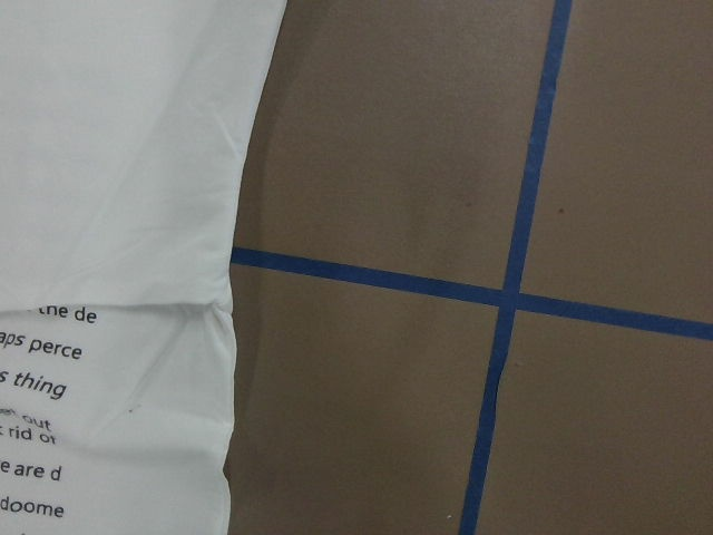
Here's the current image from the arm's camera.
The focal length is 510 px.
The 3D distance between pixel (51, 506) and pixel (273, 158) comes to 250 millimetres.
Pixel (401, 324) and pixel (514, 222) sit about 90 millimetres from each other.
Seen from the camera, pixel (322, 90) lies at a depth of 304 millimetres.
